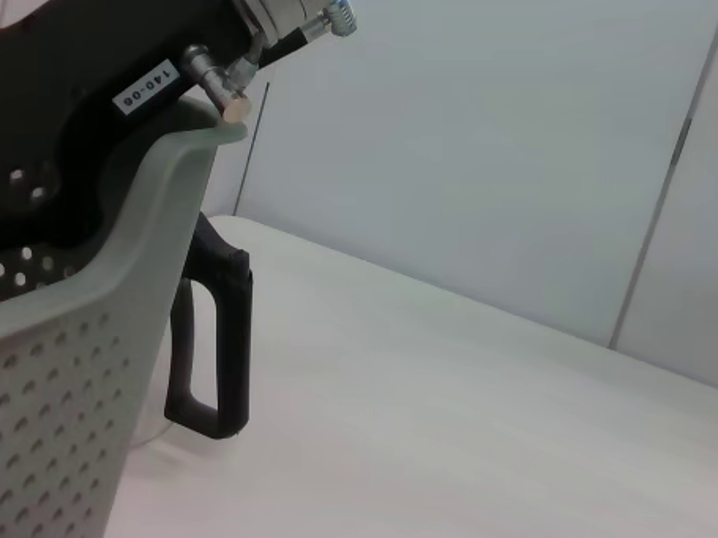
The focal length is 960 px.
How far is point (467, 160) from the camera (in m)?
0.906
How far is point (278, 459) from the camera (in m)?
0.510
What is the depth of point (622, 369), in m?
0.825
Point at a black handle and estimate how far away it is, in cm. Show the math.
Pixel: (215, 265)
Endpoints: (205, 435), (218, 235)
Apparent span = √((218 − 205)² + (435 − 235)²) = 200 px
Actual span ≈ 10.0 cm
Distance from the camera = focal length × actual span ÷ apparent span = 960 × 10.0 ÷ 200 = 48.0 cm
